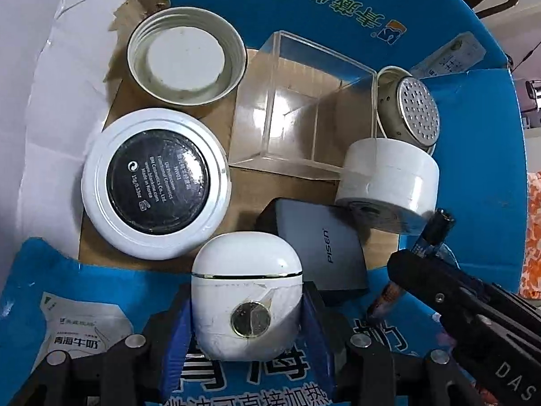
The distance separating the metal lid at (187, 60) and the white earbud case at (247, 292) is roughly 0.118 m.
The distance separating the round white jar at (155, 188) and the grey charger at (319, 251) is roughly 0.088 m.
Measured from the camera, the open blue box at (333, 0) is 0.122 m away.
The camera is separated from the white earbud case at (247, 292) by 0.098 m.
